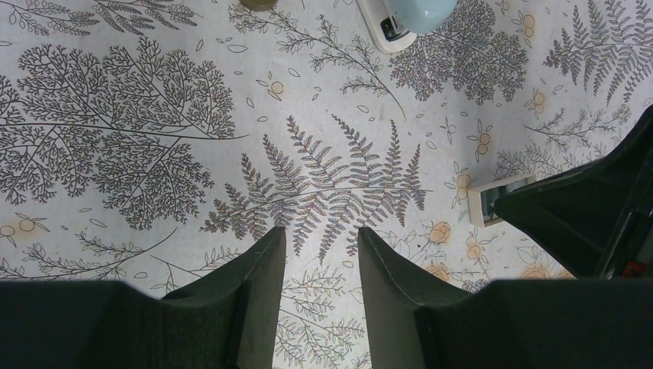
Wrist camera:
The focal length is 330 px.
Prompt: Where along the depth axis is point 179,161, counting from the camera? Answer in cm. Roughly is fine. Say it as you would aloud.
Response: nineteen centimetres

Prompt: I'd like the distance from the camera to point 154,174. Answer in cm. Roughly is fine. Say it as you would aloud.
Response: nineteen centimetres

Prompt: If you stretched a string from point 363,127 straight to point 113,172, how long would it be? Answer in cm. Roughly is fine. Say it as you would aloud.
Response: fifteen centimetres

